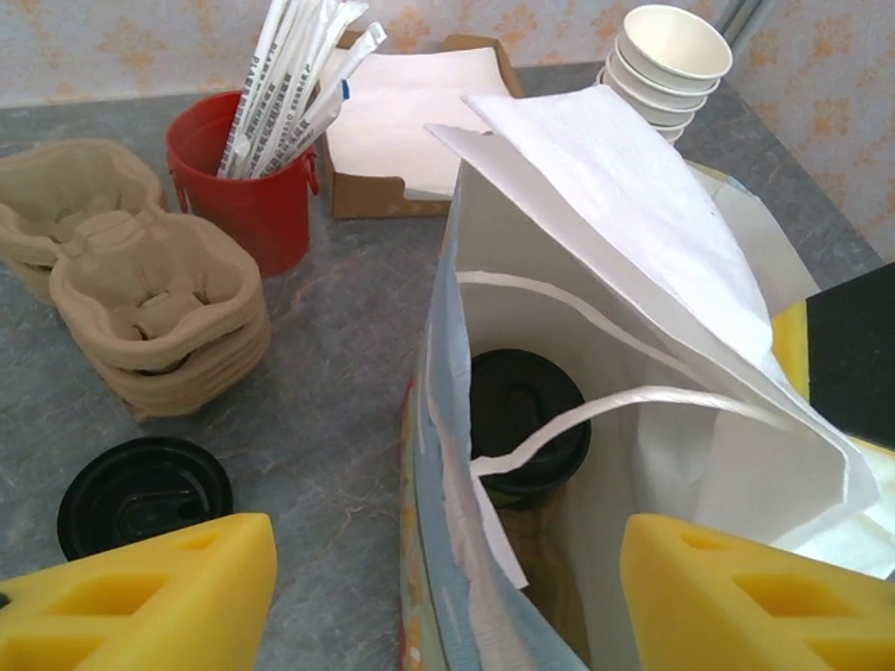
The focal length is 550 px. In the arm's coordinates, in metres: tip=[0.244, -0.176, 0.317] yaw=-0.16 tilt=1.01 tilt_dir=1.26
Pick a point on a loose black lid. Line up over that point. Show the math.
Loose black lid: at (144, 491)
Going straight down, the gripper lands at: (348, 632)
Gap right in the picture ≈ -0.131 m
Gap up in the picture ≈ 0.073 m
Picture right, in the arm's axes = (cos(yaw), sin(yaw)) = (cos(-0.16), sin(-0.16)) = (0.987, -0.159)
Picture up, in the arm's axes = (-sin(yaw), cos(yaw)) = (0.159, 0.987)
Move = gap right * picture right + gap up * picture up = -0.131 * (0.987, -0.159) + 0.073 * (0.159, 0.987) = (-0.118, 0.093) m
Goal = tip + move = (0.244, -0.176) + (-0.118, 0.093) = (0.126, -0.083) m
Length of the move = sqrt((-0.118)^2 + 0.093^2) = 0.150 m
Already lined up (within 0.02 m)? 0.150 >= 0.02, so no
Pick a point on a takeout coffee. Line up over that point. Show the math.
Takeout coffee: at (526, 418)
Going straight down, the gripper lands at: (348, 632)
Gap right in the picture ≈ 0.084 m
Gap up in the picture ≈ 0.101 m
Picture right, in the arm's axes = (cos(yaw), sin(yaw)) = (cos(-0.16), sin(-0.16)) = (0.987, -0.159)
Picture up, in the arm's axes = (-sin(yaw), cos(yaw)) = (0.159, 0.987)
Move = gap right * picture right + gap up * picture up = 0.084 * (0.987, -0.159) + 0.101 * (0.159, 0.987) = (0.099, 0.086) m
Goal = tip + move = (0.244, -0.176) + (0.099, 0.086) = (0.343, -0.090) m
Length of the move = sqrt(0.099^2 + 0.086^2) = 0.131 m
Already lined up (within 0.02 m)? 0.131 >= 0.02, so no
